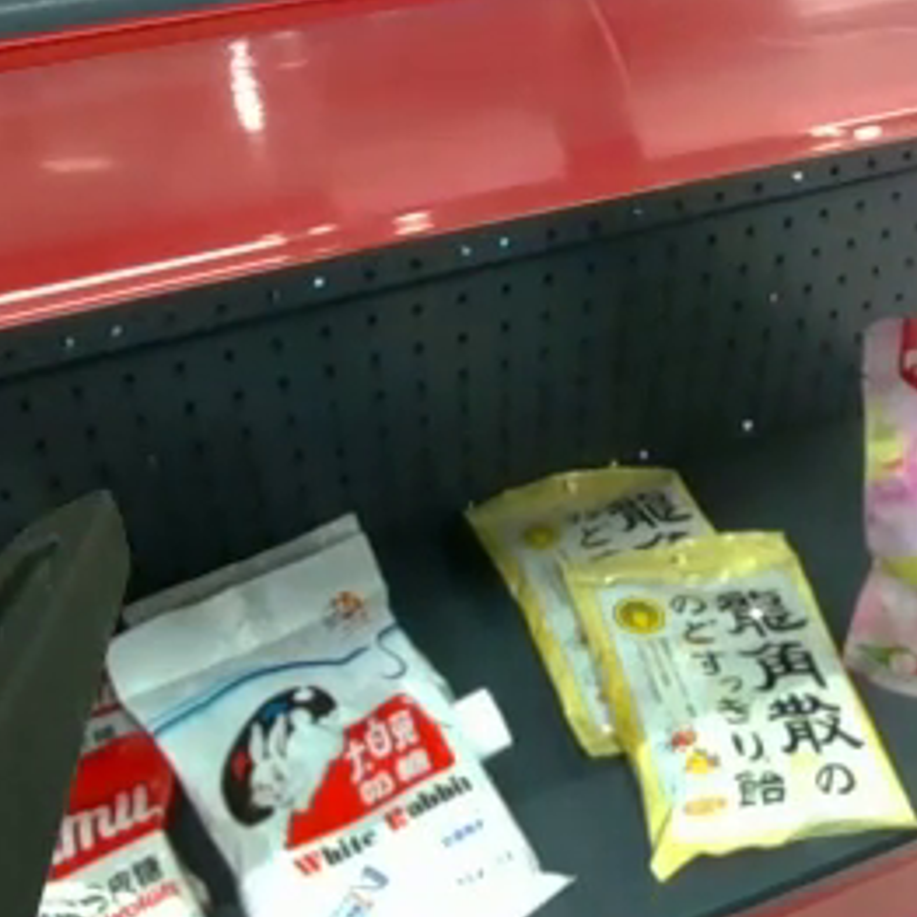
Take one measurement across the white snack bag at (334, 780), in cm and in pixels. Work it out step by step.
True size ≈ 12.1 cm
Edge pixels: (220, 848), (453, 711)
Size in pixels = sqrt((453 - 220)^2 + (848 - 711)^2) = 270 px
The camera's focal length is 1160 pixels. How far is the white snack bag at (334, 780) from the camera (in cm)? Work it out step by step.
Distance from the camera = focal length * true size / size in pixels = 1160 * 12.1 / 270 = 52.0 cm
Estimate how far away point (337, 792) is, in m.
0.517
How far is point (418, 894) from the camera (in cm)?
50.3
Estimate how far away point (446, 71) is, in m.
0.189
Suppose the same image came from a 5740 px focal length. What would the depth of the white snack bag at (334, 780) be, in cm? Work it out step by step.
Distance from the camera = focal length * true size / size in pixels = 5740 * 12.1 / 270 = 257.2 cm
